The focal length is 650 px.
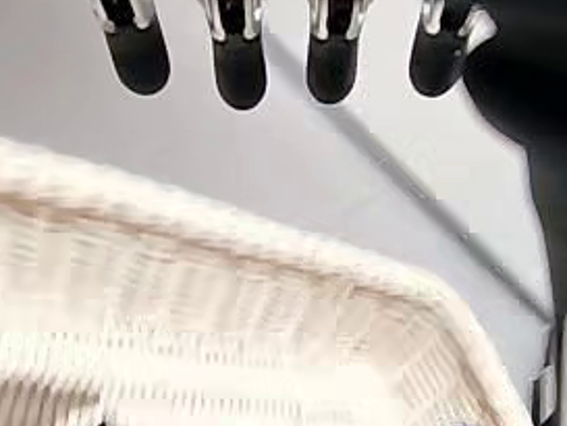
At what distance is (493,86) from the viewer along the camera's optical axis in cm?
6.5

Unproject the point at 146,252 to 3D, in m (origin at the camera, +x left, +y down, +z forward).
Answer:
(0.067, 0.020, 0.315)

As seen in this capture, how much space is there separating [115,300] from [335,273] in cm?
12.5

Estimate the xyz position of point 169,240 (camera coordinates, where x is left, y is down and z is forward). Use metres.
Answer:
(0.057, 0.014, 0.317)

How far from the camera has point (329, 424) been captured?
361 millimetres

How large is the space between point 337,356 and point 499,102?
1.148ft

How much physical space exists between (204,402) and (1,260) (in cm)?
12.1

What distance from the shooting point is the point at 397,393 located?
16.24 inches

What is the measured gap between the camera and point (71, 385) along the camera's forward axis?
0.950ft

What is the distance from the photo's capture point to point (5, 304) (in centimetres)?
29.7

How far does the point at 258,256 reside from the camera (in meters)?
0.342

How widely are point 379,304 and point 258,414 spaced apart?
0.106 meters

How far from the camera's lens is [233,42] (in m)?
0.168

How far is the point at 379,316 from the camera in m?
0.401

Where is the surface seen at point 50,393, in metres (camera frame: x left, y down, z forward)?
(0.105, 0.081, 0.282)

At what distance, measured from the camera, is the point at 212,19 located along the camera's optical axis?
164 mm
